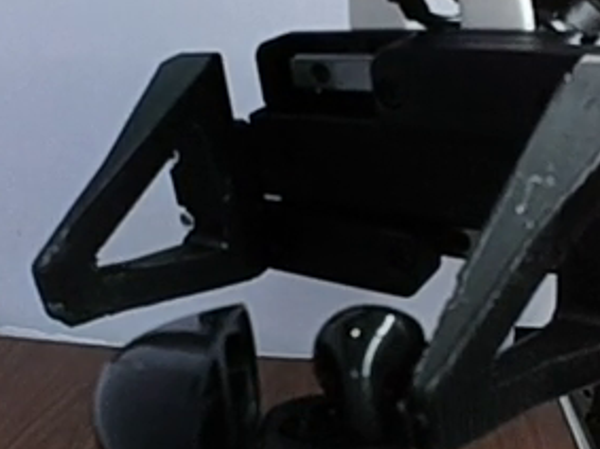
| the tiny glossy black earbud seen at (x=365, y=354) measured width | 1.3 cm |
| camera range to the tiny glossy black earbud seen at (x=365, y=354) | 9.2 cm |
